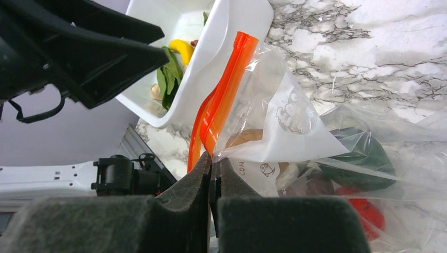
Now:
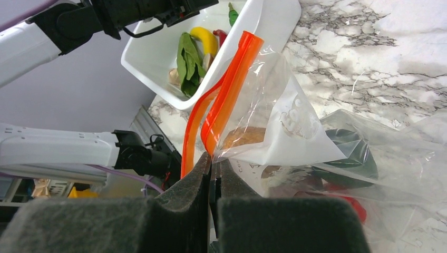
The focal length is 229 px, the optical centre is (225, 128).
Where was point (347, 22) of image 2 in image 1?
[320, 19]
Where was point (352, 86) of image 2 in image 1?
[331, 83]
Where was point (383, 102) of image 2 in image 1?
[364, 97]
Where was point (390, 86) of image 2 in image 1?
[369, 80]
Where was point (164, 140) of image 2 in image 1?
[152, 158]
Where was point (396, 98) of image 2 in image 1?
[377, 92]
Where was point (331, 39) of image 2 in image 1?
[306, 38]
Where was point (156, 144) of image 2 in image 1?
[145, 161]
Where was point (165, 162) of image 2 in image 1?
[154, 181]
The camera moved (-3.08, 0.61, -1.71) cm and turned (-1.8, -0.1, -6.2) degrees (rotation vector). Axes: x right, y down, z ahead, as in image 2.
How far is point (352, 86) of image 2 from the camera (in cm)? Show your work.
In image 1: (331, 83)
Lens distortion: small
With the camera's turn undone = (331, 83) rotated by (1.8, 0.1, 6.2) degrees = (337, 87)
Parallax in x = 337 - 352 = -15 px
Pixels from centre = 337 - 225 = 112 px
Depth = (focal length × move right - pixels from centre × move ahead) / parallax = (229 × (-3.08) - 112 × (-1.71)) / (-15) = (-705.32 - (-191.52)) / (-15) = -513.8 / (-15) = 34.3 cm
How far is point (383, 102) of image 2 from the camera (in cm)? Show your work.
In image 1: (364, 97)
Lens distortion: small
With the camera's turn undone = (364, 97) rotated by (1.8, 0.1, 6.2) degrees = (368, 105)
Parallax in x = 368 - 383 = -15 px
Pixels from centre = 368 - 225 = 143 px
Depth = (focal length × move right - pixels from centre × move ahead) / parallax = (229 × (-3.08) - 143 × (-1.71)) / (-15) = (-705.32 - (-244.53)) / (-15) = -460.79 / (-15) = 30.7 cm
